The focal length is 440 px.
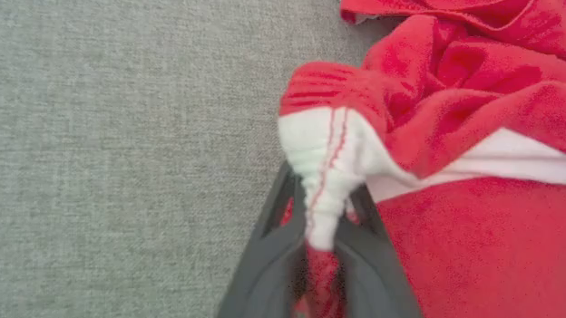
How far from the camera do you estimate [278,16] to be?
0.643 feet

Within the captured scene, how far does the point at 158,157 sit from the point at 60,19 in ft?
0.22

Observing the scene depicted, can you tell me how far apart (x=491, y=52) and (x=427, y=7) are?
34 millimetres

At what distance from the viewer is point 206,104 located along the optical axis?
0.17 metres

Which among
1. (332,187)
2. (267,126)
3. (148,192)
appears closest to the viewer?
(332,187)

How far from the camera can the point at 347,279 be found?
0.244 ft

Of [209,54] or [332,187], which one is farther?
[209,54]

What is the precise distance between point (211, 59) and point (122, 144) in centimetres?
4.8

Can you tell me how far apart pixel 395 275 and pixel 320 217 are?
17mm

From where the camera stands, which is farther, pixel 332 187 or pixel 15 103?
pixel 15 103

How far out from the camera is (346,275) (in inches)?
2.98

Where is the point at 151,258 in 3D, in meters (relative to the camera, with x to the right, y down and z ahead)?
(-0.039, 0.030, 0.141)

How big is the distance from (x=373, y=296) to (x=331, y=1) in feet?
0.56

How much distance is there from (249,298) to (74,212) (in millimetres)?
92

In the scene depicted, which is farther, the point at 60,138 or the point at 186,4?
the point at 186,4

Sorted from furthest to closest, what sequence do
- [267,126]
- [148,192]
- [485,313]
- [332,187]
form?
1. [267,126]
2. [148,192]
3. [485,313]
4. [332,187]

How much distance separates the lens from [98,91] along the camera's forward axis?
15.9cm

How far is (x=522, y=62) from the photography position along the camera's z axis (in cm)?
14.7

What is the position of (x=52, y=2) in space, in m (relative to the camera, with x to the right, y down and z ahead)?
(-0.086, -0.059, 0.172)

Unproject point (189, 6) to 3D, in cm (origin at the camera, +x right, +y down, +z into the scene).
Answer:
(-3.9, -6.3, 18.6)

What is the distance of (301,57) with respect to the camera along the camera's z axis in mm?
188

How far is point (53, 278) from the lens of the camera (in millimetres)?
133

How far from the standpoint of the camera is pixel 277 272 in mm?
72
